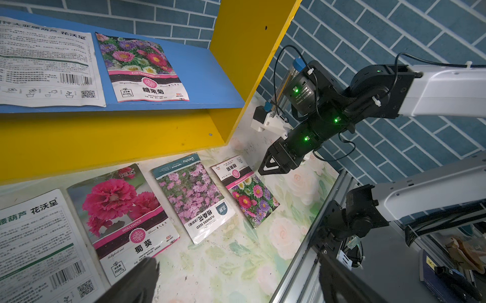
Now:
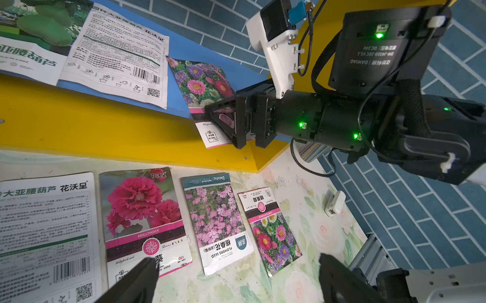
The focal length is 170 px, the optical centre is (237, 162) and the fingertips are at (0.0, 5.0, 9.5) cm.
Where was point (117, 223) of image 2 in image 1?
[99, 225]
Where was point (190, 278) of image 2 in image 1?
[182, 250]
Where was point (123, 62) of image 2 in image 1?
[47, 72]
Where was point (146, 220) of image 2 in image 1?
[127, 215]
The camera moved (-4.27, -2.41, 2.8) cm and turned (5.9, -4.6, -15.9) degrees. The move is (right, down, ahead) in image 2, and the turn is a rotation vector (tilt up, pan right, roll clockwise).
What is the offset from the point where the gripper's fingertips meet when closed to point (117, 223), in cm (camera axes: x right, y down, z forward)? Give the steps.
Same point in image 1: (99, 225)
Lens distortion: small
With the camera's turn undone = (99, 225) rotated by (-5.9, 4.6, 15.9) degrees = (103, 203)
Disparity in y = 203 − 223 = -20 px
Pixels from centre = 203 − 162 = 41 px
Depth = (focal length × move down − pixels from centre × move ahead) / disparity = (170 × (-2.41) − 41 × 2.8) / (-20) = (-409.7 − 114.8) / (-20) = -524.5 / (-20) = 26.2 cm
Right of the camera ≈ -18.4 cm
Down from the camera ≈ 8.7 cm
From the fingertips = (right, down, depth) − fingertips = (-18.4, 8.7, 26.2) − (0.0, 5.0, 9.5) = (-18.4, 3.7, 16.7) cm
Between the fingers? no
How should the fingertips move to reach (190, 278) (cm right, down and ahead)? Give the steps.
Same point in image 1: (182, 250)
Lens distortion: small
With the camera's turn undone = (182, 250) rotated by (-5.9, 4.6, 15.9) degrees = (169, 253)
Disparity in y = 253 − 278 = -25 px
Pixels from centre = 253 − 162 = 91 px
Depth = (focal length × move down − pixels from centre × move ahead) / disparity = (170 × (-2.41) − 91 × 2.8) / (-25) = (-409.7 − 254.8) / (-25) = -664.5 / (-25) = 26.6 cm
Right of the camera ≈ -7.2 cm
Down from the camera ≈ 17.0 cm
From the fingertips = (right, down, depth) − fingertips = (-7.2, 17.0, 26.6) − (0.0, 5.0, 9.5) = (-7.2, 12.0, 17.1) cm
Between the fingers? no
